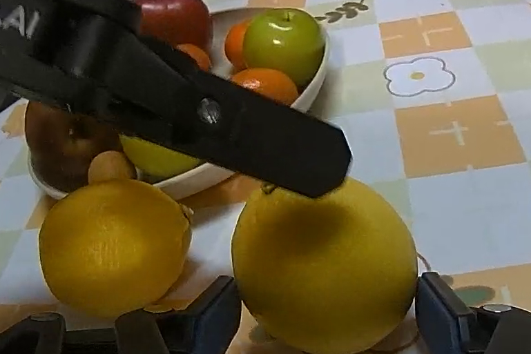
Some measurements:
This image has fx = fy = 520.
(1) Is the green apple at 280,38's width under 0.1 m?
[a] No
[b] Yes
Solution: b
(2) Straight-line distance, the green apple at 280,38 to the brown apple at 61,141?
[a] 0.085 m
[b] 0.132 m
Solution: b
